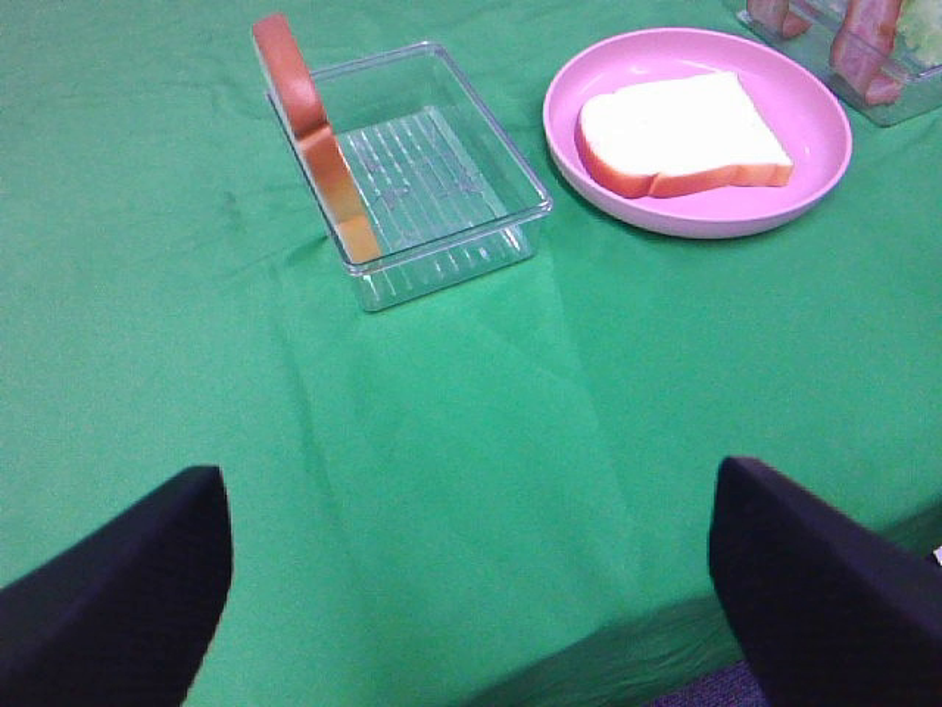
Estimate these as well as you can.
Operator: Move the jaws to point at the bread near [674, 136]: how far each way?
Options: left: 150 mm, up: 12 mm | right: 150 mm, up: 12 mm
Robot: right: 150 mm, up: 12 mm
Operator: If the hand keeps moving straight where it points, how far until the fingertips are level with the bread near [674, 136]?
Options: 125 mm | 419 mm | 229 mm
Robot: 419 mm
